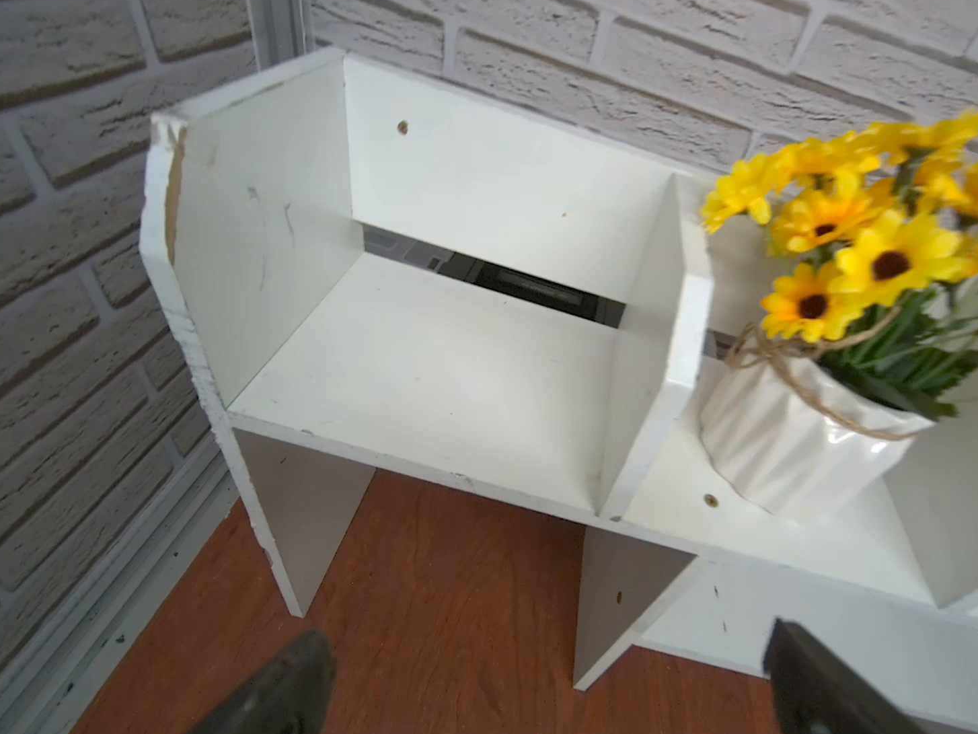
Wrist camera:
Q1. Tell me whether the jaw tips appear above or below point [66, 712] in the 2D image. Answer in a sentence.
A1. The jaw tips appear above point [66, 712] in the 2D image.

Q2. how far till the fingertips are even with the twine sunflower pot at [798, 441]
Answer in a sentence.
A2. The along-axis distance from the fingertips to the twine sunflower pot at [798, 441] works out to 0.119 m.

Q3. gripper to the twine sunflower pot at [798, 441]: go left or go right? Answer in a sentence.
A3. To line up with the twine sunflower pot at [798, 441], the gripper must shift right.

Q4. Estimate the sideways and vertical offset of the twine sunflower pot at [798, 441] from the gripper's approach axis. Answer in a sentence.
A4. Aligning the claw with the twine sunflower pot at [798, 441] in the gripper frame takes 0.117 m right and 0.037 m down.

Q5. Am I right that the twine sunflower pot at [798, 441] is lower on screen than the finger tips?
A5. No.

